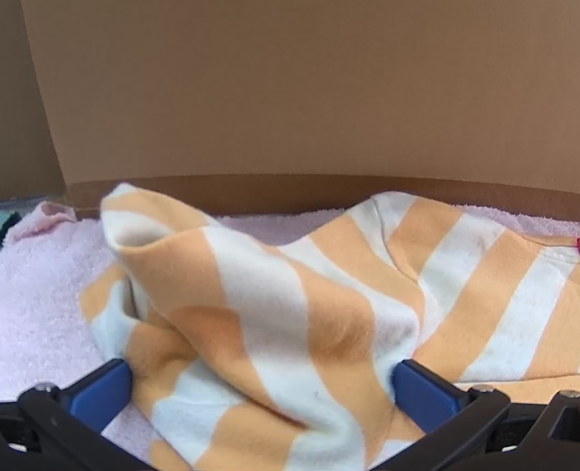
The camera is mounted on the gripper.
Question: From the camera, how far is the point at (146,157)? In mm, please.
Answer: It's 202 millimeters away.

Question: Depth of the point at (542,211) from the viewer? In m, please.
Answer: It's 0.257 meters away.

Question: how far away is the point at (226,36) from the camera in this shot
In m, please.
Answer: 0.165 meters.

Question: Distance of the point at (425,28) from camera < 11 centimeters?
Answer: No.

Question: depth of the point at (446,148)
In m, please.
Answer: Somewhere near 0.217 meters.

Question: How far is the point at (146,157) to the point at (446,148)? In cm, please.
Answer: Around 16.6 centimeters.

